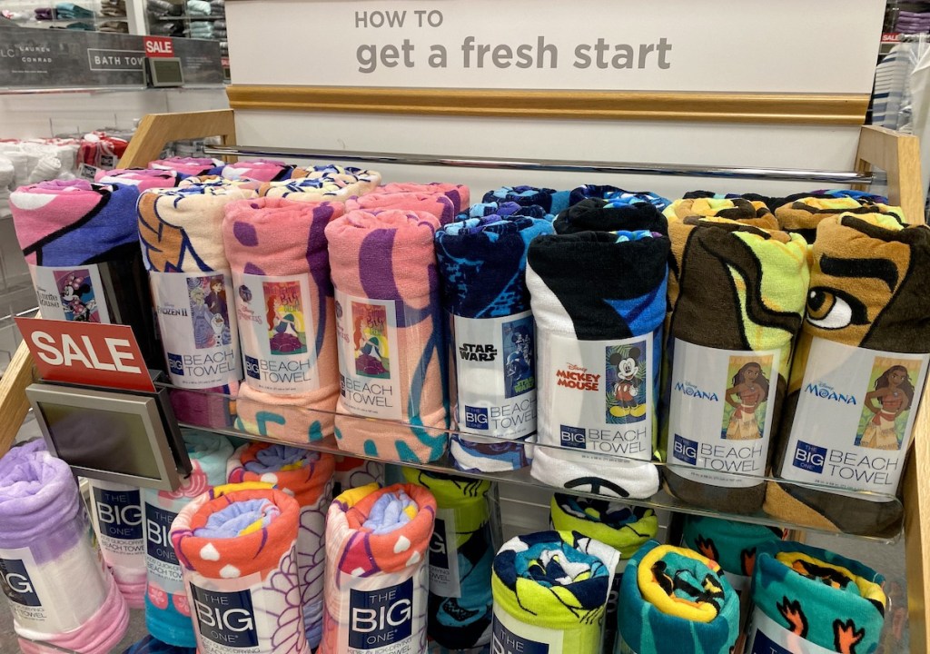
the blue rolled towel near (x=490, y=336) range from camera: 1140 mm
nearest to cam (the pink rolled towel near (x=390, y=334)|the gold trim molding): the pink rolled towel
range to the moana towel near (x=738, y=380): 1065 mm
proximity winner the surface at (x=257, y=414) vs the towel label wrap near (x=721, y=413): the towel label wrap near (x=721, y=413)
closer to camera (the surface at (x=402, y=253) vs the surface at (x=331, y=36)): the surface at (x=402, y=253)
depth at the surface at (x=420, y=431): 1207 mm
